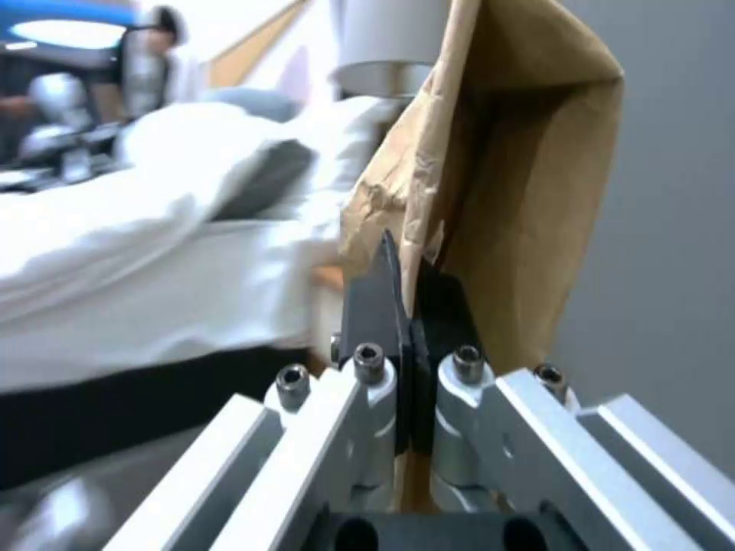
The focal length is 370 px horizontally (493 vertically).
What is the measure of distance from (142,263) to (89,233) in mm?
85

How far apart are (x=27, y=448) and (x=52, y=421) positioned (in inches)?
1.83

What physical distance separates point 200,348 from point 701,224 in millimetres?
937

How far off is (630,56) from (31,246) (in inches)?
41.93

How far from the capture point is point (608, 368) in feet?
2.44

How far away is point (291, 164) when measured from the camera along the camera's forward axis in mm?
907

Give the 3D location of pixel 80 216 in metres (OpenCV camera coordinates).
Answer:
(-0.493, -0.074, 0.624)

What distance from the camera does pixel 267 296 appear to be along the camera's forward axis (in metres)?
0.83

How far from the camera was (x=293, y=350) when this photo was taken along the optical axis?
896 mm

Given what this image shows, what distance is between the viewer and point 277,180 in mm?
894

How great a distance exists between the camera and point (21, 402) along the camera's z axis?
61.1cm

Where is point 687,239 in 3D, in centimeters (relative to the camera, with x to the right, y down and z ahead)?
(55.4, -4.7, 63.5)

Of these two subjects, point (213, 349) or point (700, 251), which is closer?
point (700, 251)

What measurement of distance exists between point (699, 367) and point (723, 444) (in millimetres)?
97

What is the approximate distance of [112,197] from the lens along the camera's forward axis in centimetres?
66.4

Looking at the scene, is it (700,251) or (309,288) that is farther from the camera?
(309,288)

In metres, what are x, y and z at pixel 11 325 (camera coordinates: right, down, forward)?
(-0.554, 0.059, 0.566)

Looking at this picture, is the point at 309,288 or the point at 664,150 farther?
the point at 309,288

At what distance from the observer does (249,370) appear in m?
0.85

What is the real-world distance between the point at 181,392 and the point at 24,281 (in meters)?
0.31

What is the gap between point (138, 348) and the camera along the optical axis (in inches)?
26.99
